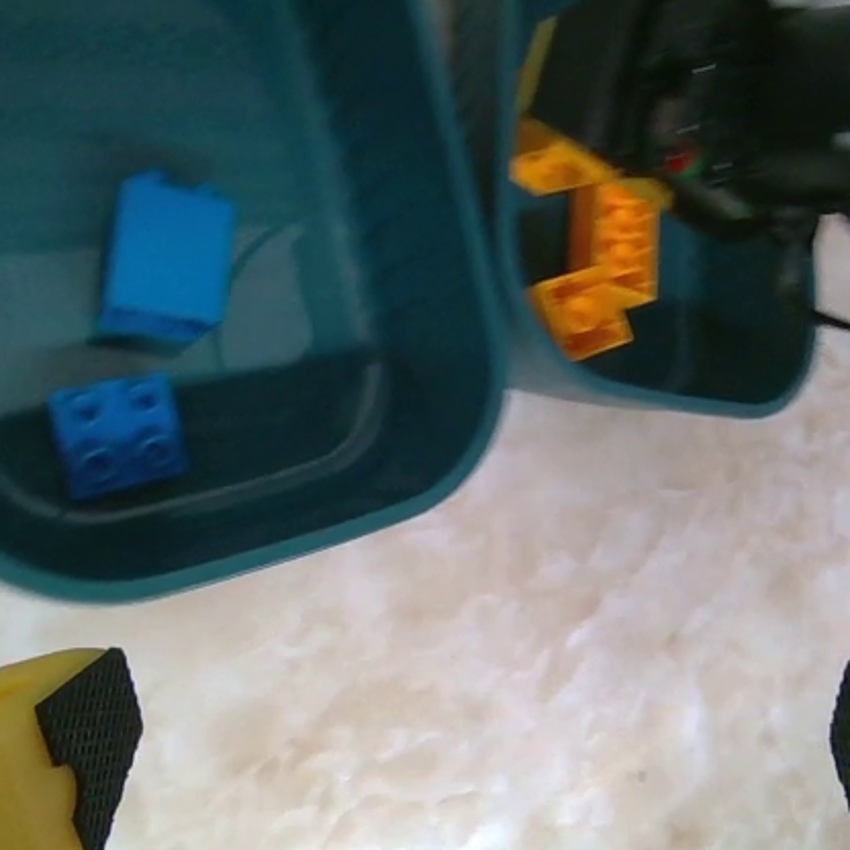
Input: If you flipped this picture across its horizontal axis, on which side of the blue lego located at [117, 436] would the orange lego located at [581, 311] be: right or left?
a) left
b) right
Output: b
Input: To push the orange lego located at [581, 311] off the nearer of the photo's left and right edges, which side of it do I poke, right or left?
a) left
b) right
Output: a
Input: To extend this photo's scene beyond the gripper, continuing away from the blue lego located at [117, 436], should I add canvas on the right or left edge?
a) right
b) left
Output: a
